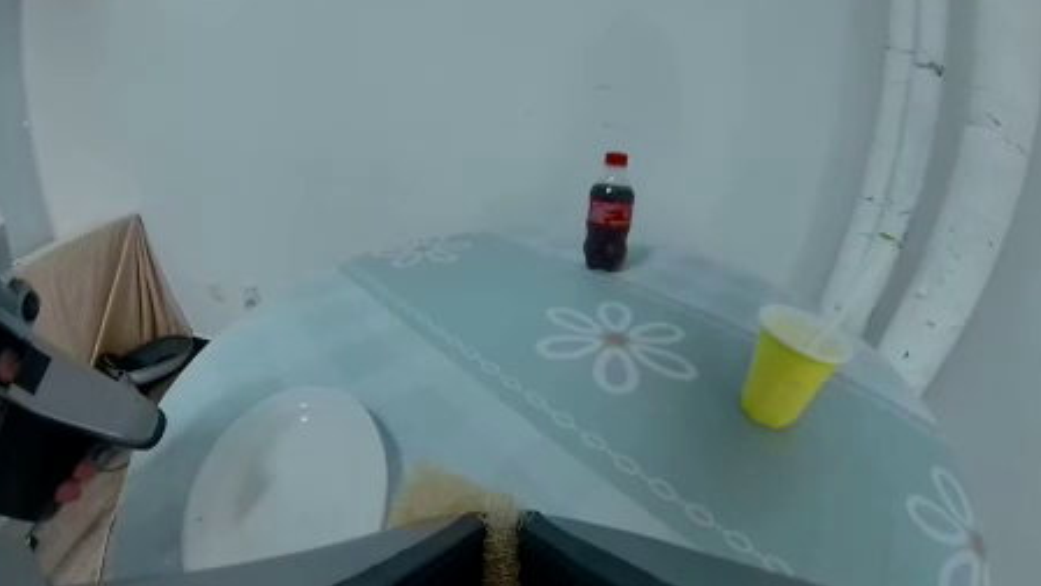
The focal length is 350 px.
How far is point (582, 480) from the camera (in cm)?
20.6
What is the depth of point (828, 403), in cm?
25.1
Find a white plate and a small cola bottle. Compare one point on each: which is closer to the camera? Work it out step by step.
White plate: pixel (280, 470), depth ≈ 19.7 cm
Small cola bottle: pixel (612, 212), depth ≈ 43.4 cm
Comparison: 19.7 < 43.4
Closer: white plate
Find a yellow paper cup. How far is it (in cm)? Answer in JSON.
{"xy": [788, 366], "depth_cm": 20.1}
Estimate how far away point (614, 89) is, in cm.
61.9
